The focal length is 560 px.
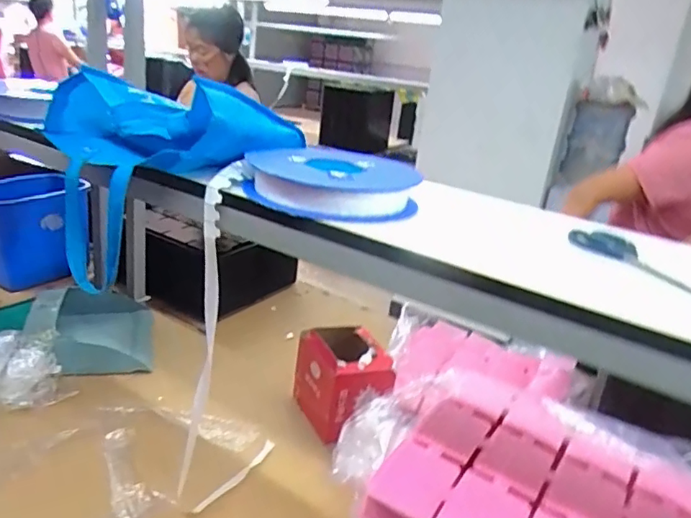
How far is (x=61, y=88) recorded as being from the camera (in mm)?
724

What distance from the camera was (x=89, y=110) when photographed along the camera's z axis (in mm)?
754

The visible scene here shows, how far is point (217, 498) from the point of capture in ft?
2.671

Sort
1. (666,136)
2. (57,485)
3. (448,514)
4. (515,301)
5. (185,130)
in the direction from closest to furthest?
(515,301)
(448,514)
(185,130)
(57,485)
(666,136)

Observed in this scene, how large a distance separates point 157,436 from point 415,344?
1.726 ft

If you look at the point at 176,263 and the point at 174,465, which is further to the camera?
the point at 176,263

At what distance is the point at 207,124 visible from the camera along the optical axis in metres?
0.668

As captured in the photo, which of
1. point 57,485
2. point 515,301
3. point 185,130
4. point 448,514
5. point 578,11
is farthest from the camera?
point 578,11

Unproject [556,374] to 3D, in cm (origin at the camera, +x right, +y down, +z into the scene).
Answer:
(41.9, 23.0, 110.5)

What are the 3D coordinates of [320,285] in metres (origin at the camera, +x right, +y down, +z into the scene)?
(-0.069, 0.075, 1.539)

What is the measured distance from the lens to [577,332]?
45.4 centimetres

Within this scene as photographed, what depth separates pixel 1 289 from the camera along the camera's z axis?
128.4 centimetres

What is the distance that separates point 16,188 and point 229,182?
0.858m

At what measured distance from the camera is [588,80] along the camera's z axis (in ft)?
6.862

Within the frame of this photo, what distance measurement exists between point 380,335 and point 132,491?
2.545 ft

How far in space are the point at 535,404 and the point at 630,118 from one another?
184.0 cm

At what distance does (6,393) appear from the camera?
0.905 m

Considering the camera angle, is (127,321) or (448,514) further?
(127,321)

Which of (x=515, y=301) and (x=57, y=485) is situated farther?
(x=57, y=485)

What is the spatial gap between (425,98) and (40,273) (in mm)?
1912

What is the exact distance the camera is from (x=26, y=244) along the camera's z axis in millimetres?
1245

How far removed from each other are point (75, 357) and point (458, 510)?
763 millimetres

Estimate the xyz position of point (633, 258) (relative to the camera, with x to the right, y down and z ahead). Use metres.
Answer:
(0.287, 0.000, 0.553)
